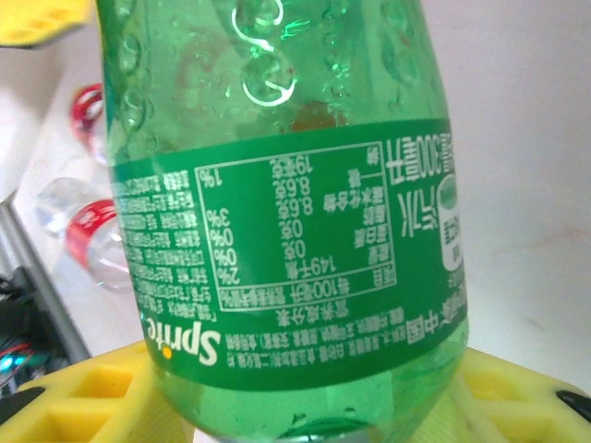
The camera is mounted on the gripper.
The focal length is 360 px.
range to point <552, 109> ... 157mm.
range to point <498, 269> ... 156mm.
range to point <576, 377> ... 134mm.
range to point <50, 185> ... 353mm.
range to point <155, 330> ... 61mm.
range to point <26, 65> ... 590mm.
